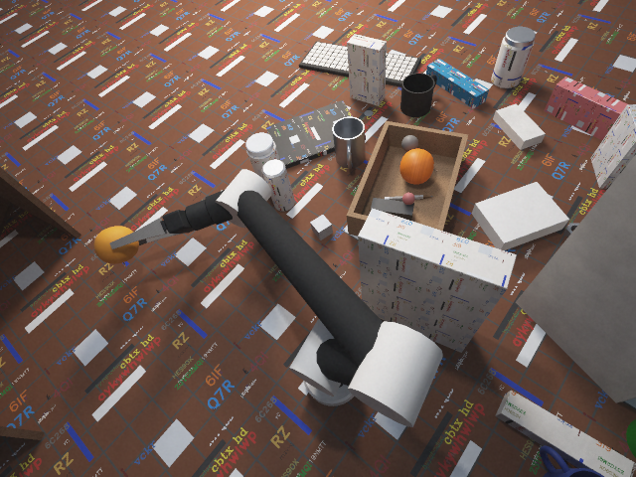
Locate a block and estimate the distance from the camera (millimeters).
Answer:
[394, 208], 872 millimeters

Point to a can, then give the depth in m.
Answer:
[278,185], 0.865 m

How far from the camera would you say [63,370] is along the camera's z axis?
0.807 meters

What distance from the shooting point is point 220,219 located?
2.576ft

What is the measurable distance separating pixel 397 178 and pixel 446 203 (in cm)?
17.6

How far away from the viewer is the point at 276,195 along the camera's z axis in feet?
2.937

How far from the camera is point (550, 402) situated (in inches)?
26.35

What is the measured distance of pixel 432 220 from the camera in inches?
34.89

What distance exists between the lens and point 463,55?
1.182 metres

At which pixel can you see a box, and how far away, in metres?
(458, 83), 1.059 metres

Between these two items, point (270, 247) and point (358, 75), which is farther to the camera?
point (358, 75)

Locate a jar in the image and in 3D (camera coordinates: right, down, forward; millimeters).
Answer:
[513, 57], at (504, -468, 1000)

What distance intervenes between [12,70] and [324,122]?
1.260 m

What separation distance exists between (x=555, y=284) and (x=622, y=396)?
0.211 metres

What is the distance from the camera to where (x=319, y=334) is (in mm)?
602

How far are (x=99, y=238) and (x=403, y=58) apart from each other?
0.979m

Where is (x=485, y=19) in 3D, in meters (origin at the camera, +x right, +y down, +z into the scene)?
(0.546, -0.715, 1.263)

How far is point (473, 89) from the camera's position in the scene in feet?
3.410

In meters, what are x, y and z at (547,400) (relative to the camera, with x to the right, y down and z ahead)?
(0.397, 0.282, 0.671)

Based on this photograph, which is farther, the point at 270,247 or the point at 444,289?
the point at 270,247
